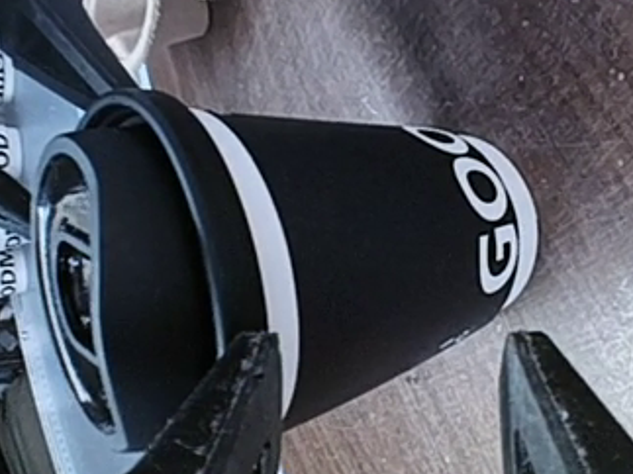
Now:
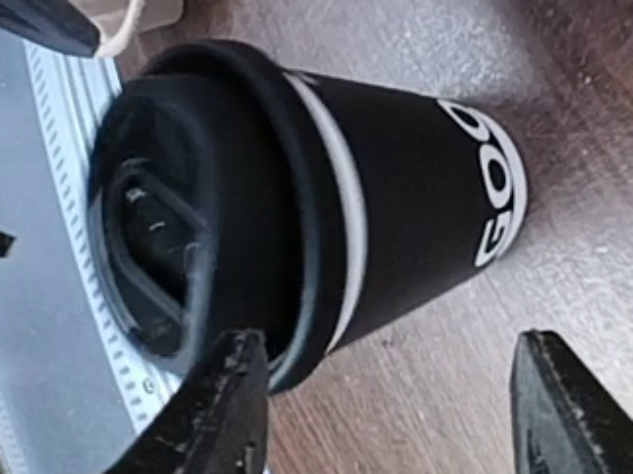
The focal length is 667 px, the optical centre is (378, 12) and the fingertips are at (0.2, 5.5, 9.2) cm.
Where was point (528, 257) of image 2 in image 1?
[558, 286]
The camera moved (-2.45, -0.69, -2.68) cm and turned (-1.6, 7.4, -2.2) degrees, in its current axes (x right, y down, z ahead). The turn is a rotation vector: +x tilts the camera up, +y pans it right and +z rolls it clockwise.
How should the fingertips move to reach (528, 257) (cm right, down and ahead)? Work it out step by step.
Match in image 1: (558, 286)
Lens distortion: noticeable, but triangulation still works here
Corrected for the turn = (558, 286) rotated by (1.6, -7.4, 2.2) degrees = (457, 263)
Disparity in x = 457 - 528 = -71 px
Pixels from centre = 457 - 378 = 79 px
Depth = (focal length × move right - pixels from centre × move ahead) / disparity = (667 × (-2.45) - 79 × (-2.68)) / (-71) = (-1634.15 - (-211.72)) / (-71) = -1422.43 / (-71) = 20.0 cm
Right of the camera ≈ 4.8 cm
Down from the camera ≈ 7.8 cm
Offset = (right, down, depth) - fingertips = (4.8, 7.8, 20.0) - (0.2, 5.5, 9.2) = (4.6, 2.3, 10.8) cm
Would closing now pinch that exact spot? no
